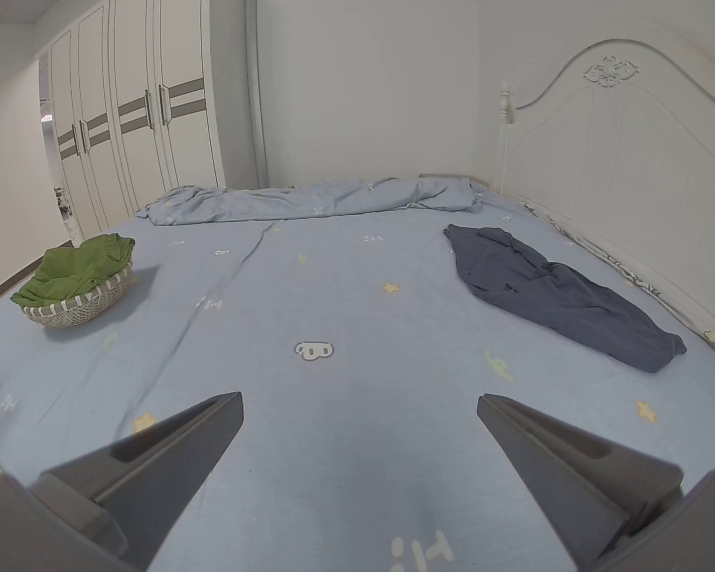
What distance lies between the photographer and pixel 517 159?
3.334 feet

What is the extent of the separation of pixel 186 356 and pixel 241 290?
0.175 meters

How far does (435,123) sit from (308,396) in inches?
75.07

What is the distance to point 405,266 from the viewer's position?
54.1 centimetres

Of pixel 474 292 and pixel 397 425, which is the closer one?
pixel 397 425

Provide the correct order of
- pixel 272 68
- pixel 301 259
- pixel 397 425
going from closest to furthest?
pixel 397 425 → pixel 301 259 → pixel 272 68

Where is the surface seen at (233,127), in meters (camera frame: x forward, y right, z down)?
(1.331, -0.765, -0.968)

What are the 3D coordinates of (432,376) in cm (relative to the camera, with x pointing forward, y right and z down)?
(29.6, 9.0, 10.9)

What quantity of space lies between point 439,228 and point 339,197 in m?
0.381

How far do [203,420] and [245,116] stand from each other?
196.2 cm

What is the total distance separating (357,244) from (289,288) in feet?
0.797

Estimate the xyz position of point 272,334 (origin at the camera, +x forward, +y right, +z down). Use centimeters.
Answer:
(36.5, -12.4, 7.2)

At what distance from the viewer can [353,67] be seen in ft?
4.549

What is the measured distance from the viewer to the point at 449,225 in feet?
2.441

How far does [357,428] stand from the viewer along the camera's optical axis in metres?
0.242

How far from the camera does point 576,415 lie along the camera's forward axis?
21.8 centimetres

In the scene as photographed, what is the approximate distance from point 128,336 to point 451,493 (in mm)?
496

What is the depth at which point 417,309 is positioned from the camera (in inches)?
16.22

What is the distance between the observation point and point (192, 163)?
4.114 ft

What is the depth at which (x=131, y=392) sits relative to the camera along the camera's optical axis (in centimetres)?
25.3

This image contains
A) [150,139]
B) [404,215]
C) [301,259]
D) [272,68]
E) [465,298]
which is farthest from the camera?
[272,68]

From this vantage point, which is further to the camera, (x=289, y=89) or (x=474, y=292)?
(x=289, y=89)

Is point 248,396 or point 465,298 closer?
point 248,396
